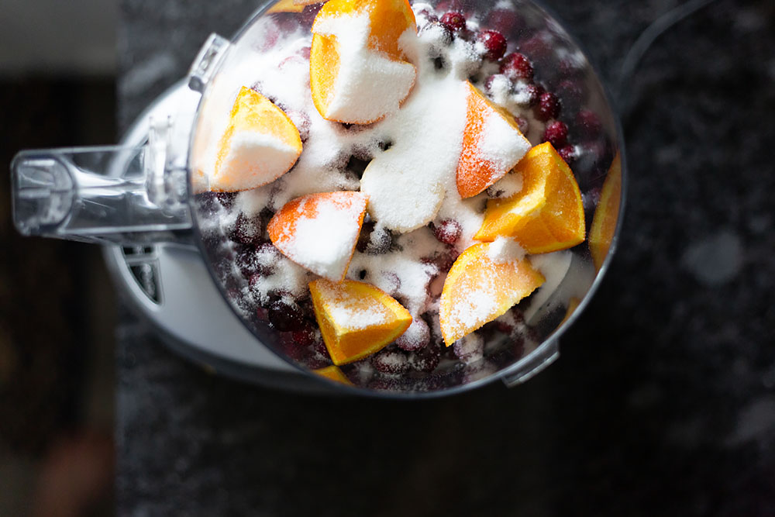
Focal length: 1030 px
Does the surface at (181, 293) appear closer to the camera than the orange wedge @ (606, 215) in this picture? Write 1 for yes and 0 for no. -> 0
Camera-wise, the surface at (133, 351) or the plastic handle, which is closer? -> The plastic handle
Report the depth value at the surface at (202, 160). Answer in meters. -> 0.426 m
